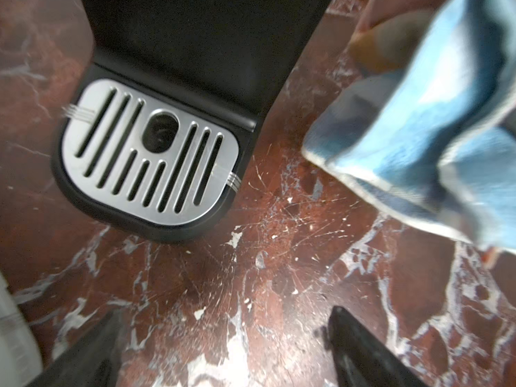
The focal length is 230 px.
(1) What's the horizontal offset of the slotted metal drip tray located at x=146, y=161 from the tool tip in this view? Answer in mm. Positive means right.
Solution: -49
(2) By how much should the gripper move forward to bring its tips level with the slotted metal drip tray located at x=146, y=161? Answer in mm.
Solution: 74
